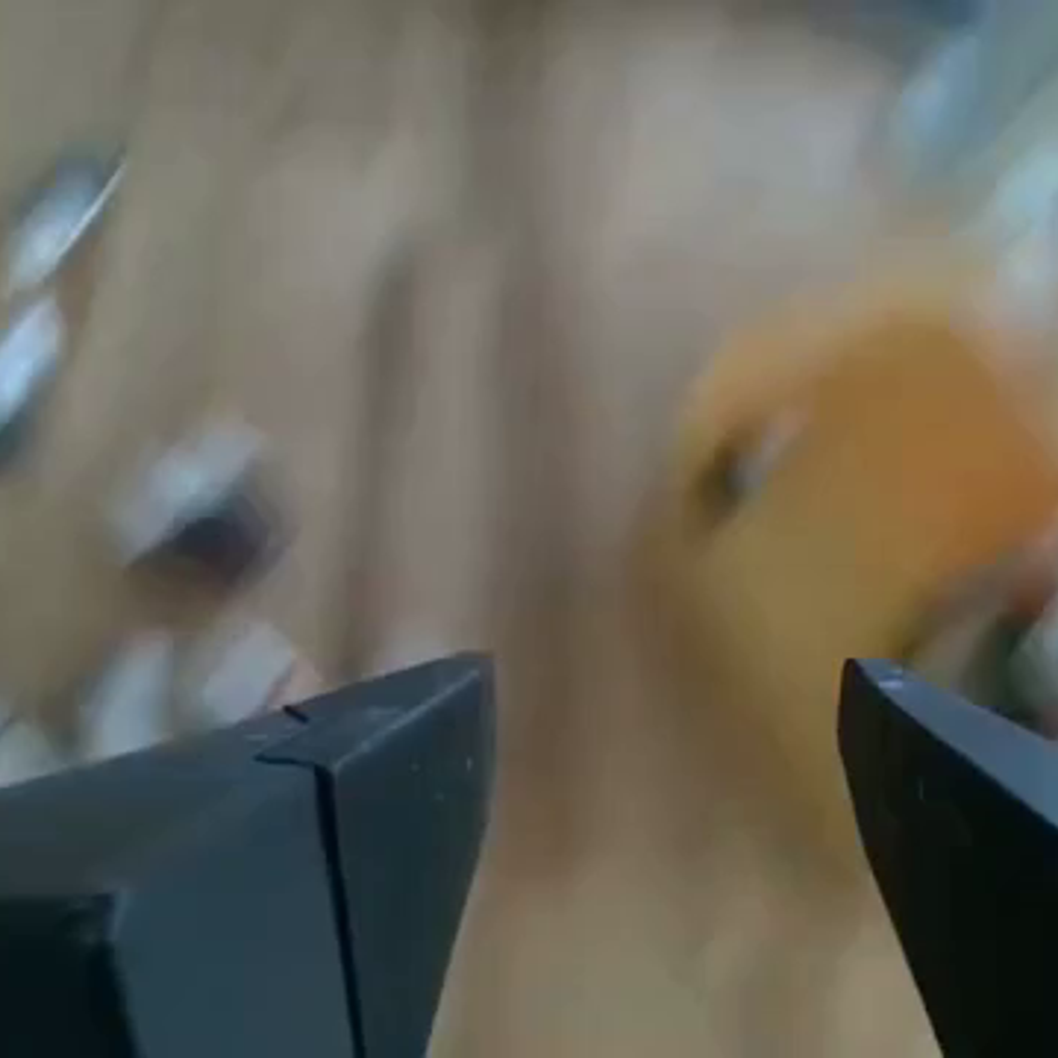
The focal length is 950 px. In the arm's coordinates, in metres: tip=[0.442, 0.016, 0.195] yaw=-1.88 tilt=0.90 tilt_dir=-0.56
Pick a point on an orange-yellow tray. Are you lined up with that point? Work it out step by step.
Orange-yellow tray: at (865, 471)
Going straight down, the gripper lands at: (427, 909)
Offset right in the image ≈ 0.161 m
Offset up in the image ≈ 0.170 m
Image right, in the arm's axes = (cos(yaw), sin(yaw)) = (cos(-1.88), sin(-1.88)) = (-0.304, -0.953)
Image up, in the arm's axes = (-sin(yaw), cos(yaw)) = (0.953, -0.304)
Move = offset right × image right + offset up × image up = 0.161 × (-0.304, -0.953) + 0.170 × (0.953, -0.304) = (0.113, -0.205) m
Target = tip + move = (0.442, 0.016) + (0.113, -0.205) = (0.555, -0.189) m
Length of the move = √(0.113² + (-0.205)²) = 0.234 m
Lined up (within 0.02 m)? 0.234 ≥ 0.02, so no
